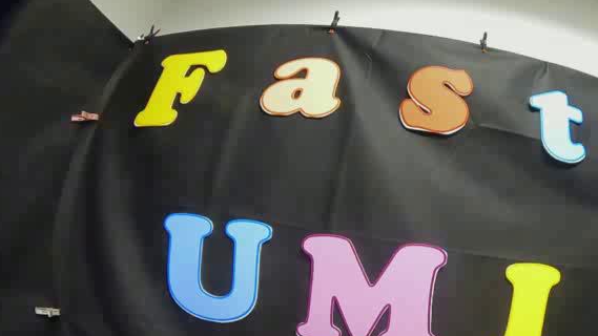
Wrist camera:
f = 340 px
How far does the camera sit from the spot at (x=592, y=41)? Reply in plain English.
The distance between the lens and the spot at (x=592, y=41) is 98.4 cm.

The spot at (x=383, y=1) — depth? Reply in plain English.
The distance from the camera to the spot at (x=383, y=1) is 122.0 cm.

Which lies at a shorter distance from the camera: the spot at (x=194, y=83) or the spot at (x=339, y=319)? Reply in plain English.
Looking at the spot at (x=194, y=83) and the spot at (x=339, y=319), what sits nearer the lens is the spot at (x=339, y=319).

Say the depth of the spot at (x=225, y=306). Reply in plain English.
The estimated depth of the spot at (x=225, y=306) from the camera is 79.5 cm.

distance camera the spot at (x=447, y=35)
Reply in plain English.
The camera depth at the spot at (x=447, y=35) is 107.5 cm.

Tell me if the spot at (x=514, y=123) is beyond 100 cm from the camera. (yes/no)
No

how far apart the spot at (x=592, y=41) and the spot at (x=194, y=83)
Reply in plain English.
Straight-line distance, the spot at (x=592, y=41) to the spot at (x=194, y=83): 153.3 cm.

